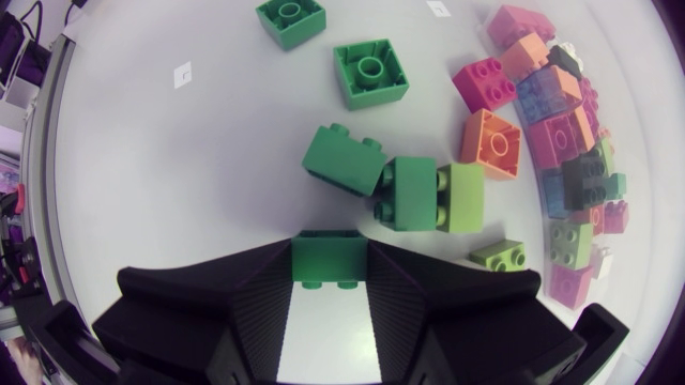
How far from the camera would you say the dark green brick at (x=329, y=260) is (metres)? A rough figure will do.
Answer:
It's 0.10 metres away.
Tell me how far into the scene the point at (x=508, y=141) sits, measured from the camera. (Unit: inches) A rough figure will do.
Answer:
5 inches or so.
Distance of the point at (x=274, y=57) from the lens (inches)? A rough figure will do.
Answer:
About 5 inches from the camera.
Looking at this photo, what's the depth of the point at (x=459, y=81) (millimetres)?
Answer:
Approximately 130 millimetres.
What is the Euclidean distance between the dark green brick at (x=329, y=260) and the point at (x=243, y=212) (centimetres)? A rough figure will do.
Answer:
6 centimetres or so.
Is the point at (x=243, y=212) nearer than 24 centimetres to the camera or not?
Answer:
yes
